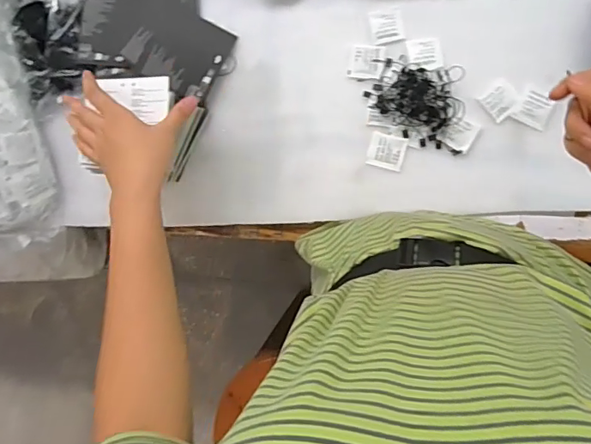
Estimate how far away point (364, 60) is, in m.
0.565
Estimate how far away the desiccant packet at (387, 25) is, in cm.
55.5
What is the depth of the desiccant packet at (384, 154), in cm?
56.0
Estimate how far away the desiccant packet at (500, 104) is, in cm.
54.0
